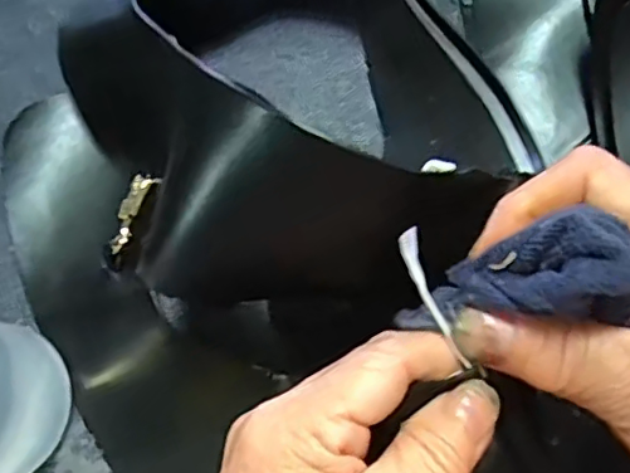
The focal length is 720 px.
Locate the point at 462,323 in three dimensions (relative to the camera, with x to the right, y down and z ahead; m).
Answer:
(0.040, 0.024, 0.196)

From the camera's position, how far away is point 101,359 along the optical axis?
0.300 m

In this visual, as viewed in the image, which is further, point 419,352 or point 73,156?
point 73,156

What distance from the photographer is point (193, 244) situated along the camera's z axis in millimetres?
231

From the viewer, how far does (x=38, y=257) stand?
31.9 centimetres

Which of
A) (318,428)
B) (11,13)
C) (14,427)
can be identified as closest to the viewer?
(318,428)

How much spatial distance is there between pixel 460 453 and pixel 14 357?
0.587 ft

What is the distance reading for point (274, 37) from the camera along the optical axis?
34.6 centimetres

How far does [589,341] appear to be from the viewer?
0.598 feet

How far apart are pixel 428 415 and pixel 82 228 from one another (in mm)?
189

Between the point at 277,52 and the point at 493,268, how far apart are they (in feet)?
0.624

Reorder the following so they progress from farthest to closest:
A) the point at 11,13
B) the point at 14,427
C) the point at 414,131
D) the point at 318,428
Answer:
the point at 11,13, the point at 414,131, the point at 14,427, the point at 318,428

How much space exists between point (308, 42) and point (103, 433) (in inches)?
7.74

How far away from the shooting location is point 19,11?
352mm

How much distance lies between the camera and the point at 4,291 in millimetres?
315

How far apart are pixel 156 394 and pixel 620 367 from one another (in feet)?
0.598

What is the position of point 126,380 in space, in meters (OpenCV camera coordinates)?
(-0.076, 0.058, 0.296)

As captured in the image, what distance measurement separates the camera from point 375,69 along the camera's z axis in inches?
13.02

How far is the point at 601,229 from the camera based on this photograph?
171mm

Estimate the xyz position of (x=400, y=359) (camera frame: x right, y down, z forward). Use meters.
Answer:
(0.023, 0.033, 0.193)

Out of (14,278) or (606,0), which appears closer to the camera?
(606,0)

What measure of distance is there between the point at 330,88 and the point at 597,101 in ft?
0.387

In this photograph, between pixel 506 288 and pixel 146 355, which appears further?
pixel 146 355
